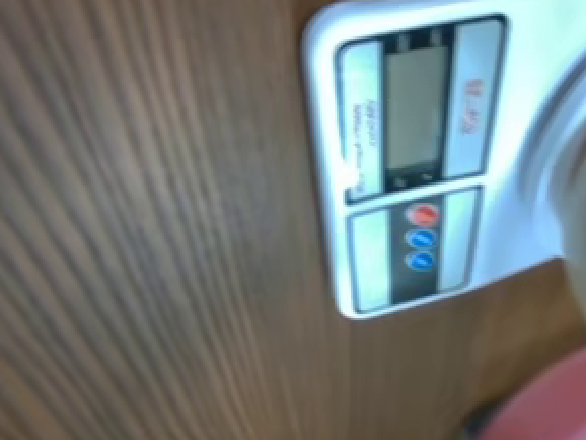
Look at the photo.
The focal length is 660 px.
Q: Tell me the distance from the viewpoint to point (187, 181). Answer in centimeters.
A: 23.4 cm
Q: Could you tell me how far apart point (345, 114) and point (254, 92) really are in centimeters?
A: 3.0 cm
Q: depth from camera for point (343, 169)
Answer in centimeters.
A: 22.9 cm
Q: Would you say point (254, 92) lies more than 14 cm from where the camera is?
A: yep
